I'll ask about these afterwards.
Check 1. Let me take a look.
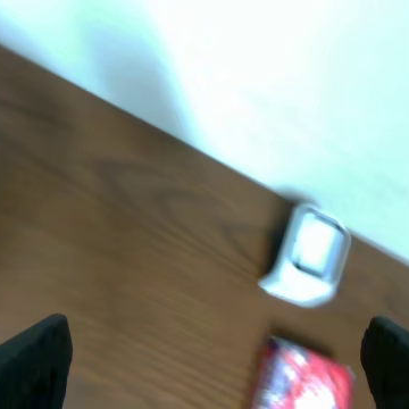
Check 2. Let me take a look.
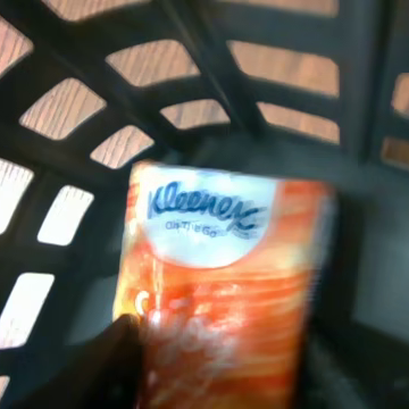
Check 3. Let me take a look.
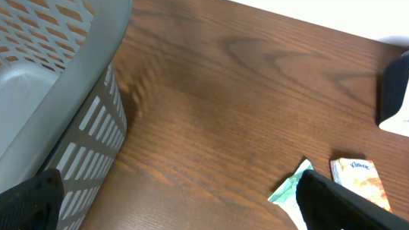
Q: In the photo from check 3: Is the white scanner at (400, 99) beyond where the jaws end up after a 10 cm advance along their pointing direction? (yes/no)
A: Yes.
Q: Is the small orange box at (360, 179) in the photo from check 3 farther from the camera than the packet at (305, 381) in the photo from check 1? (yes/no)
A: No.
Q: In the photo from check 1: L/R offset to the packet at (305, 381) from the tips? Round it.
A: 11 cm to the right.
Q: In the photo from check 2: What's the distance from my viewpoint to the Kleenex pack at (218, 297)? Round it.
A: Approximately 8 cm.
